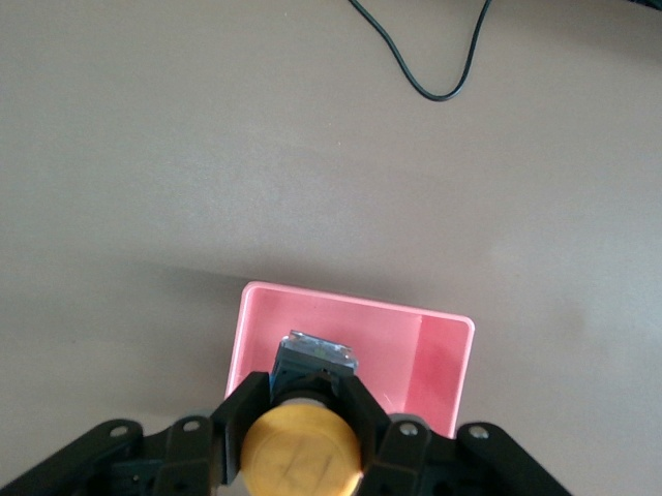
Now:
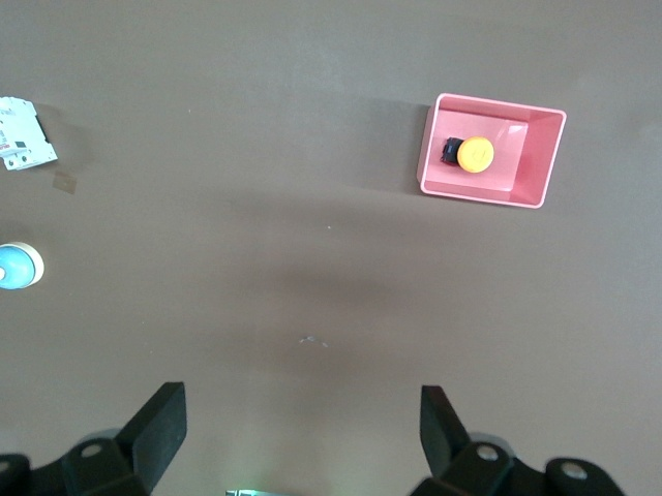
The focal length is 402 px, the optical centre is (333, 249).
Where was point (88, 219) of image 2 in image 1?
out of view
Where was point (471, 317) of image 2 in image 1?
out of view
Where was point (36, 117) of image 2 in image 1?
out of view
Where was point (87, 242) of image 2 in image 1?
out of view
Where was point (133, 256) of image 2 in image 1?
out of view
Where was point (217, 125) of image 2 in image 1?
out of view
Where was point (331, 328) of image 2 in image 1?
out of view
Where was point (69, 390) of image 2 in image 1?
out of view
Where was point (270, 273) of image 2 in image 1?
out of view
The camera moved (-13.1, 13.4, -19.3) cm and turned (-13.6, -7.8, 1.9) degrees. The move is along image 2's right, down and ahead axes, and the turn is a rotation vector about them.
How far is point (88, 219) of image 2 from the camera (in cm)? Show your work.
Same point in image 1: out of view, so can't triangulate
Depth by eye ≈ 53.8 cm
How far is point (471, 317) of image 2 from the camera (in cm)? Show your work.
Same point in image 1: out of view, so can't triangulate
Depth by eye ≈ 57.4 cm
